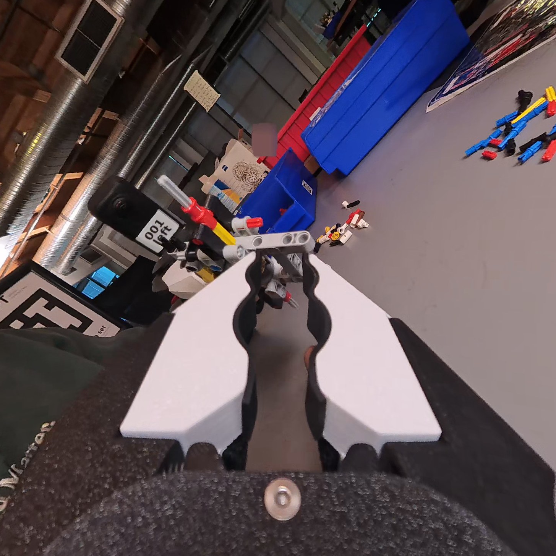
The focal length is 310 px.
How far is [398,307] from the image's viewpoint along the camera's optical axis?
21.9 cm

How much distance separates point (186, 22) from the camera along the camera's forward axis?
4.720 m

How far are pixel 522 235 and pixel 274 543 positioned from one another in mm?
200

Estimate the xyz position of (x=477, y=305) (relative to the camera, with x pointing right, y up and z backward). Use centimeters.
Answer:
(11.1, -1.5, -16.8)

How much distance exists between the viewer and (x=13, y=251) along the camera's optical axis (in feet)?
14.483

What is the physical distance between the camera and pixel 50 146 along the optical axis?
11.141 feet

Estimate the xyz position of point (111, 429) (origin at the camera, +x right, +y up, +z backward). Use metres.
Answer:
(-0.034, -0.031, -0.064)

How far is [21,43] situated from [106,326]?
409.0 centimetres

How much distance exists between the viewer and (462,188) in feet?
0.814

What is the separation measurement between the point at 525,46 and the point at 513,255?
11.79 inches

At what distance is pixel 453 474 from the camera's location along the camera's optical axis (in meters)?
0.055

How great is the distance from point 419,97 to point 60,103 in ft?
12.822

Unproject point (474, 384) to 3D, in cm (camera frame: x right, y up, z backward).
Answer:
(9.3, -5.0, -14.1)

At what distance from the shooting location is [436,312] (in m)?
0.188

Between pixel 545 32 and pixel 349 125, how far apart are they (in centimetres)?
26.3

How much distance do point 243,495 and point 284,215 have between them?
50.4 centimetres

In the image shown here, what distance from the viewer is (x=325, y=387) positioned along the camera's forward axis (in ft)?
0.236

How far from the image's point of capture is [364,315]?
94mm
